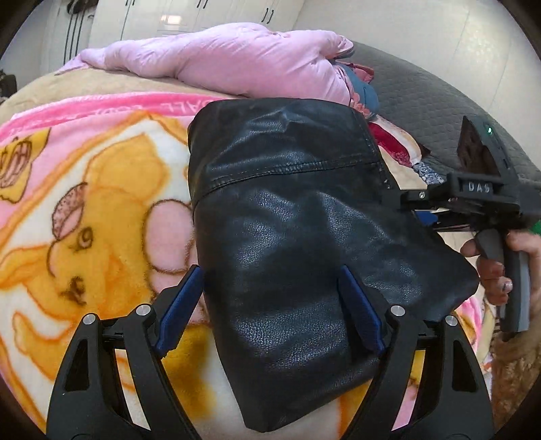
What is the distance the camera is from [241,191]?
0.140 metres

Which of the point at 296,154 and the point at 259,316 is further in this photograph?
the point at 296,154

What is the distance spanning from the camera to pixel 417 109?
0.897m

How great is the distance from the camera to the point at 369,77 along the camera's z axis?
1089 mm

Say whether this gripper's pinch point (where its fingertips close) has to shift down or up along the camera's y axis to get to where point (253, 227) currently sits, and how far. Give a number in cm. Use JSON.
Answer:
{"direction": "up", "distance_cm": 2.8}

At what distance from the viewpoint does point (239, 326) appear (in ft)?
0.313

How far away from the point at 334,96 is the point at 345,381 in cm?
89.3

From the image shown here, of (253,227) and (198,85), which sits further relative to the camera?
(198,85)

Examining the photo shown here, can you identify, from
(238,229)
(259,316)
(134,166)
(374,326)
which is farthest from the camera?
(134,166)

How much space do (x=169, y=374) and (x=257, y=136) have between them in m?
0.192

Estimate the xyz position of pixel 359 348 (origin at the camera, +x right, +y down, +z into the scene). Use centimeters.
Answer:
(4.7, 6.9, 8.5)

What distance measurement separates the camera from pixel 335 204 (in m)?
0.145

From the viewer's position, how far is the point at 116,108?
0.972ft

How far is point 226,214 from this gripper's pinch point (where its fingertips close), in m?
0.045

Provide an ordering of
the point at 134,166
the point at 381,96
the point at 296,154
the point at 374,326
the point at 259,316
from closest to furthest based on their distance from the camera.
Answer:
the point at 374,326
the point at 259,316
the point at 296,154
the point at 134,166
the point at 381,96

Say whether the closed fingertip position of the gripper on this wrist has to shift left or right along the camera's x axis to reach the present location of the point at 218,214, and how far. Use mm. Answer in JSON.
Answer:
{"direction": "left", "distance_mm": 34}

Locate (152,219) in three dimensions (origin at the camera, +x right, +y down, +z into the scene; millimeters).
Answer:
(-116, 4, 183)

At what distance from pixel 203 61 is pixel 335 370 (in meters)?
0.760

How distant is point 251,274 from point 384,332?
7.5 cm

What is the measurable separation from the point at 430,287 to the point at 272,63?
26.32 inches

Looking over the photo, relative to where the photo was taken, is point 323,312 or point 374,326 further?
point 323,312

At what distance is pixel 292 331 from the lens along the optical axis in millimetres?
93

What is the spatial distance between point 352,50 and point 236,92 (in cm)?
71.4

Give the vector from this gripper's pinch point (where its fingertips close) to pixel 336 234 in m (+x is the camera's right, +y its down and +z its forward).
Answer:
(0.044, -0.023, 0.002)

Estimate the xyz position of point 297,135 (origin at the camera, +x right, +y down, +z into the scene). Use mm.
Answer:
(23, -68, 168)

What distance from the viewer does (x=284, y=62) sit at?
1.717 ft

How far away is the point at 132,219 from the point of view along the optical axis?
173 millimetres
